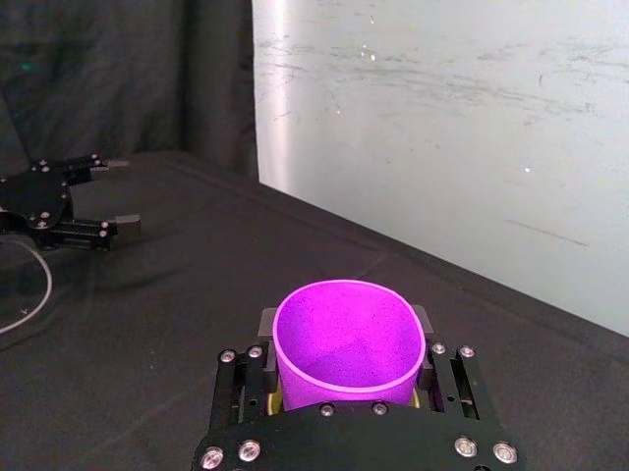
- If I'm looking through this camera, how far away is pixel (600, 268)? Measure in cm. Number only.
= 55.8
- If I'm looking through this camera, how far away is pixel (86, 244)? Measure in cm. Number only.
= 30.6
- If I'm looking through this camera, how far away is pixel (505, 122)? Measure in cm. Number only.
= 58.5
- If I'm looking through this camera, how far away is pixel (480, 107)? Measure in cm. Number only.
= 60.4
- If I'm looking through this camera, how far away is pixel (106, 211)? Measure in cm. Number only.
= 54.0
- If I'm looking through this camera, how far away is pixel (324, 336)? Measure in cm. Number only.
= 18.7
